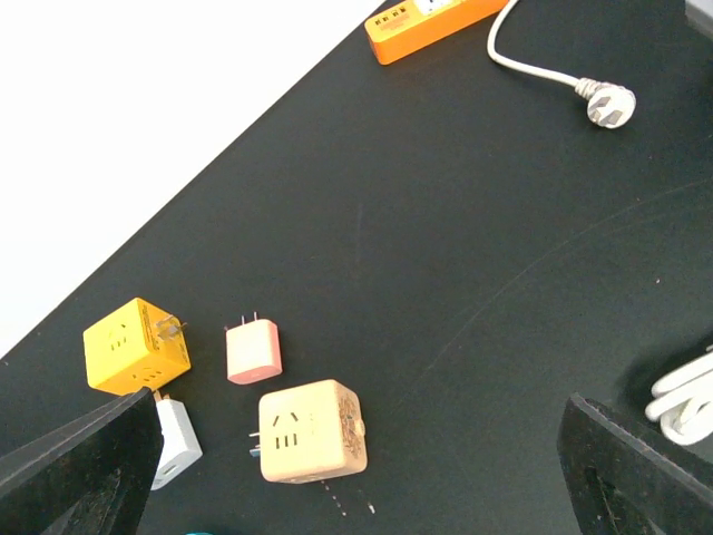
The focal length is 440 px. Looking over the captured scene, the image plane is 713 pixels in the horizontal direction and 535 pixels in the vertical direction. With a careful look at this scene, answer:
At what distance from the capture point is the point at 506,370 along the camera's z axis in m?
0.314

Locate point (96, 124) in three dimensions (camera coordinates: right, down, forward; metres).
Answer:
(-0.265, -0.149, 0.440)

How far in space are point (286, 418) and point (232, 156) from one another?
346 millimetres

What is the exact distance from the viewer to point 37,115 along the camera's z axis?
0.403 meters

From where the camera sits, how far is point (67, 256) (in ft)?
1.621

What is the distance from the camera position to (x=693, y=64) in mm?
377

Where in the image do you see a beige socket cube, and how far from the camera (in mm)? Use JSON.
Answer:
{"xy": [308, 430], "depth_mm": 281}

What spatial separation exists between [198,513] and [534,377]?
275 mm

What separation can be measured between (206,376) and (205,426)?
0.044 m

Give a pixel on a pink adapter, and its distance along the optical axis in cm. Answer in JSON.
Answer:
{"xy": [254, 350], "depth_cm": 35.8}

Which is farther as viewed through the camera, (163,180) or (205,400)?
(163,180)

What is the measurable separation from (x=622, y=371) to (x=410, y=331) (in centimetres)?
14.9

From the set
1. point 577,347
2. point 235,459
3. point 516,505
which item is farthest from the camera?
point 235,459

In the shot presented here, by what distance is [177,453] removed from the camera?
0.339 metres

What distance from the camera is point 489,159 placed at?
1.313 ft

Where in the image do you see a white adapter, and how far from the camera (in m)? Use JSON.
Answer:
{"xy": [176, 439], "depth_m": 0.345}

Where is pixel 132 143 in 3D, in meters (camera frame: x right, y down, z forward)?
(-0.246, -0.139, 0.472)

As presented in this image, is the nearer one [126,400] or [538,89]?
[126,400]

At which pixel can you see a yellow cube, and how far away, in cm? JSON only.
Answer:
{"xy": [134, 346], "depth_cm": 35.8}

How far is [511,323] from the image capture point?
0.327m

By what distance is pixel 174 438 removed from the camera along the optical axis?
0.346m
